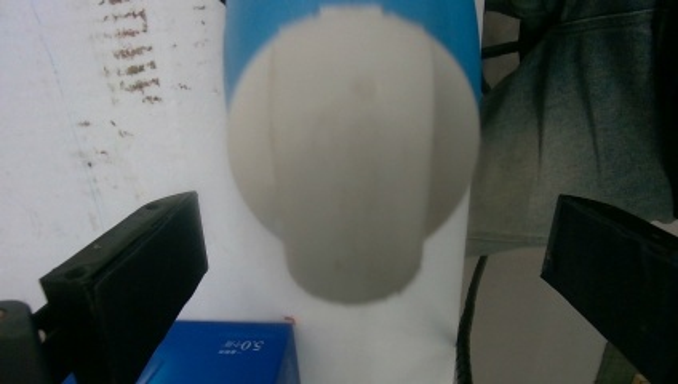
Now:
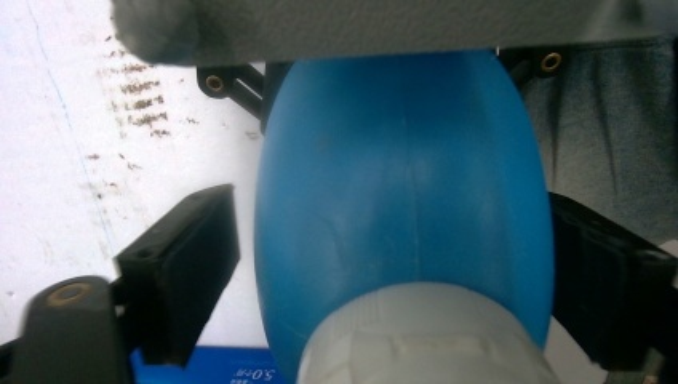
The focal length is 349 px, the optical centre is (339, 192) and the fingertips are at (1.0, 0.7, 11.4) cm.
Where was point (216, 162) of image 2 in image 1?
[207, 129]
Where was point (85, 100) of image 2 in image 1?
[77, 65]
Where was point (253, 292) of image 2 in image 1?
[241, 263]
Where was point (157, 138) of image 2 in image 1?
[149, 104]
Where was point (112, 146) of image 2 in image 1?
[104, 113]
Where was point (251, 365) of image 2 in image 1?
[240, 337]
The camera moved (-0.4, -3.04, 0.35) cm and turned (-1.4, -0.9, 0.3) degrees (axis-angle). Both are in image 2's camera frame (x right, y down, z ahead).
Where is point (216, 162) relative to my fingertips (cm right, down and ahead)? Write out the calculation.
Same point in image 1: (207, 129)
Lens distortion: small
With the camera's turn undone = (207, 129) rotated by (1.4, 0.9, -0.3) degrees = (212, 121)
Parallax in y = 121 - 162 = -41 px
Pixels from centre = 121 - 192 = -71 px
Depth = (focal length · move down - pixels from centre · move ahead) / parallax = (349 · (-3.04) - (-71) · 0.35) / (-41) = (-1060.96 - (-24.85)) / (-41) = -1036.11 / (-41) = 25.3 cm
Right of the camera = (x - centre x) · depth / focal length = (216 - 339) · 25.3 / 349 = -8.9 cm
Down from the camera = (y - centre y) · depth / focal length = (162 - 192) · 25.3 / 349 = -2.2 cm
From the fingertips = (right, down, depth) - fingertips = (-8.9, -2.2, 25.3) - (1.0, 0.7, 11.4) = (-9.9, -2.9, 13.9) cm
Between the fingers? no
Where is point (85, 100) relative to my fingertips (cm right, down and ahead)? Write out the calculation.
Same point in image 1: (77, 65)
Lens distortion: small
With the camera's turn undone = (77, 65) rotated by (1.4, 0.9, -0.3) degrees = (82, 58)
Parallax in y = 58 - 100 = -42 px
Pixels from centre = 58 - 192 = -134 px
Depth = (focal length · move down - pixels from centre · move ahead) / parallax = (349 · (-3.04) - (-134) · 0.35) / (-42) = (-1060.96 - (-46.9)) / (-42) = -1014.06 / (-42) = 24.1 cm
Right of the camera ≈ -17.8 cm
Down from the camera ≈ -6.4 cm
From the fingertips = (right, down, depth) - fingertips = (-17.8, -6.4, 24.1) - (1.0, 0.7, 11.4) = (-18.8, -7.1, 12.7) cm
Between the fingers? no
